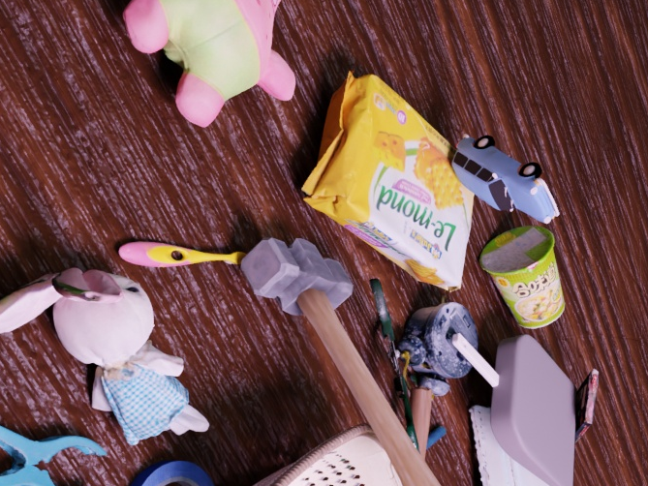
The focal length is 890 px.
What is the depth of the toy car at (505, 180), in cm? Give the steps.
Edges: (454, 153), (559, 213)
True size ≈ 13.2 cm
Apparent size = √((559 − 454)² + (213 − 153)²) = 121 px
Distance = focal length × true size ÷ apparent size = 890 × 13.2 ÷ 121 = 97.1 cm
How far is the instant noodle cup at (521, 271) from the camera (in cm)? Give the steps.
Edges: (525, 226), (524, 328)
True size ≈ 13.3 cm
Apparent size = √((525 − 524)² + (328 − 226)²) = 102 px
Distance = focal length × true size ÷ apparent size = 890 × 13.3 ÷ 102 = 116.0 cm
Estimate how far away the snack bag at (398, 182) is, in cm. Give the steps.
Edges: (350, 73), (458, 288)
True size ≈ 26.5 cm
Apparent size = √((458 − 350)² + (288 − 73)²) = 241 px
Distance = focal length × true size ÷ apparent size = 890 × 26.5 ÷ 241 = 97.9 cm
